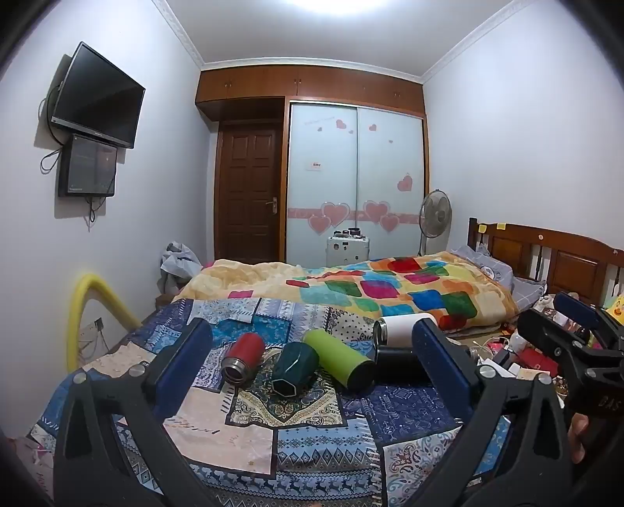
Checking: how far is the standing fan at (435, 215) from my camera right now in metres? roughly 1.87 m
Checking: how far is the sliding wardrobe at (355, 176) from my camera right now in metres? roughly 2.31 m
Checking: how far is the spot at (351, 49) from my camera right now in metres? roughly 1.75 m
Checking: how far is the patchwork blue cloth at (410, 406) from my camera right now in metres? roughly 0.31 m
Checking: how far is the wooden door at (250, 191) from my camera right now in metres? roughly 2.83 m
